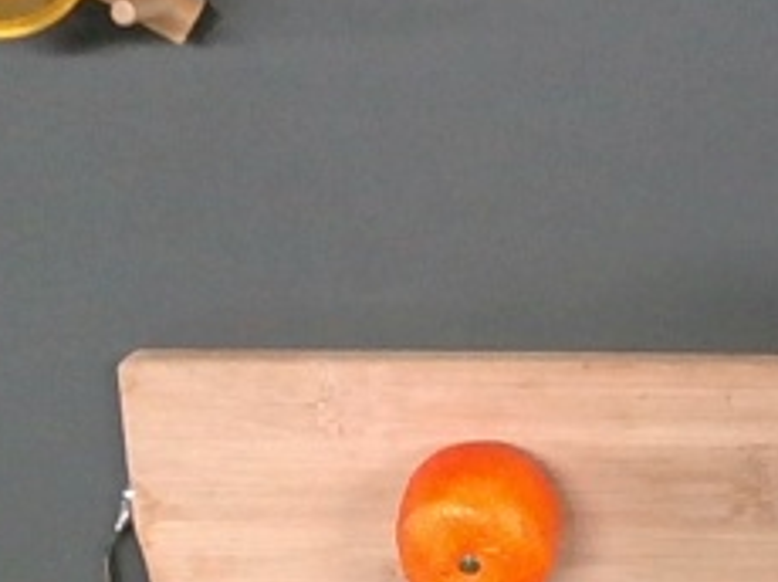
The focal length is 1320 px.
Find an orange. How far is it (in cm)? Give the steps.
Location: (478, 529)
Edges: (397, 531), (563, 531)
Size in pixels = 563 - 397 = 166 px
Real size ≈ 6.6 cm
Depth = focal length · real size / size in pixels = 1320 · 6.6 / 166 = 52.5 cm
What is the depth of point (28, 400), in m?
0.58
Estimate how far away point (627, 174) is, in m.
0.54
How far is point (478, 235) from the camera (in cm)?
55.1
